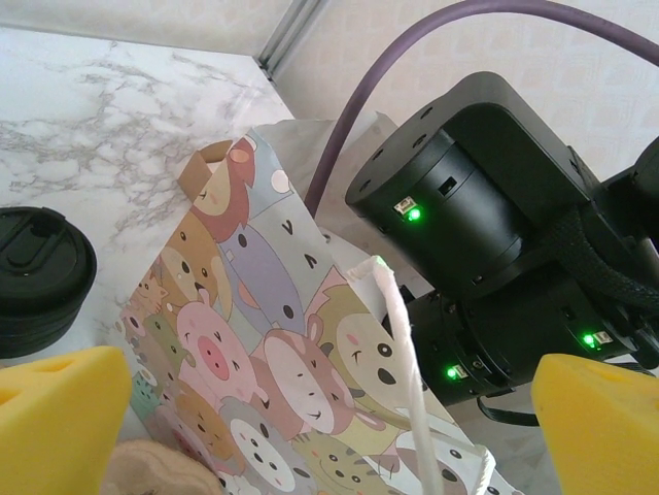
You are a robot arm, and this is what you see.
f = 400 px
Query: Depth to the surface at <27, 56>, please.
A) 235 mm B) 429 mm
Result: B) 429 mm
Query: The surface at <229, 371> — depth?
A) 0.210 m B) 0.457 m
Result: A) 0.210 m
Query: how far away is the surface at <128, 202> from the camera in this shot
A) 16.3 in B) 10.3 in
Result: A) 16.3 in
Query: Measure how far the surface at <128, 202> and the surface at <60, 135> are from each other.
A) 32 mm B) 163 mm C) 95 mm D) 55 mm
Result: C) 95 mm
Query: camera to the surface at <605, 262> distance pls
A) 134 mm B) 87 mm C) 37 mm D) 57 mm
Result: A) 134 mm
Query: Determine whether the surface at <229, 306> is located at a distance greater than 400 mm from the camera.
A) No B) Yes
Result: A) No
